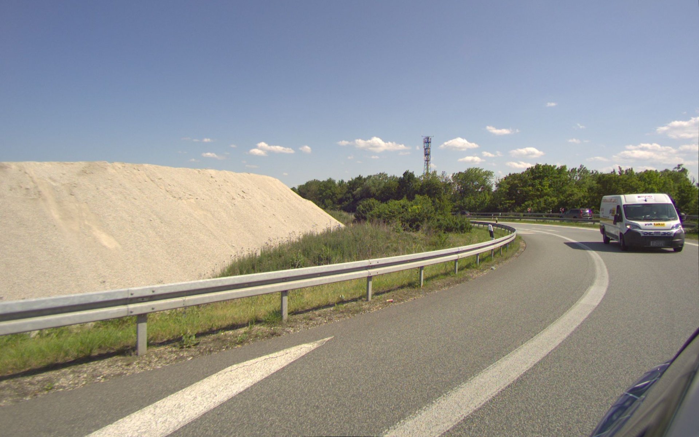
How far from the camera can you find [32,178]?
84.5ft

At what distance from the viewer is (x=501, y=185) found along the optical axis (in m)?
76.3

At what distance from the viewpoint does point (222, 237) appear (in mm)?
31383

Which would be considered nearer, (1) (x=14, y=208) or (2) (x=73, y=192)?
(1) (x=14, y=208)

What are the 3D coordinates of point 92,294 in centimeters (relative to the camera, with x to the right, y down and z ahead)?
(-1437, 437, 2056)

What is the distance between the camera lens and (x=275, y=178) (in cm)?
5236

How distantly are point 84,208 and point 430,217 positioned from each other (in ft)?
101

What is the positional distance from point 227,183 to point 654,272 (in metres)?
38.5

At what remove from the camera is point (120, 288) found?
21.8 meters

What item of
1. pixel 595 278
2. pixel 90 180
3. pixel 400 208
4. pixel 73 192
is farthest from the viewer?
pixel 400 208

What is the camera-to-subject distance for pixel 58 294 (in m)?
19.6

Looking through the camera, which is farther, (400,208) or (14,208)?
(400,208)

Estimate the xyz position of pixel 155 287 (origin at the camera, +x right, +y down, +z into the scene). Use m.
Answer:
(-12.16, 4.48, 23.16)

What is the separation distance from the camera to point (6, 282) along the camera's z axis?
1888 cm

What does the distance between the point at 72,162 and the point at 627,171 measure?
71.6 metres

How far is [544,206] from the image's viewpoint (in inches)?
2514

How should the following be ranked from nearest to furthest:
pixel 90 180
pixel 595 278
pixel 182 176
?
pixel 595 278 → pixel 90 180 → pixel 182 176

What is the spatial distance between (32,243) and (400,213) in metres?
33.4

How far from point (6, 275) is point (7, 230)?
3.74 metres

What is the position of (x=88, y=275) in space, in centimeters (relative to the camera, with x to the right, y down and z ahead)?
(-1524, 347, 2146)

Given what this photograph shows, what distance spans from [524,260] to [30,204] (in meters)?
29.2

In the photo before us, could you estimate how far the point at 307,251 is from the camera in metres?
24.8

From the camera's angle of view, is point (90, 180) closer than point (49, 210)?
No
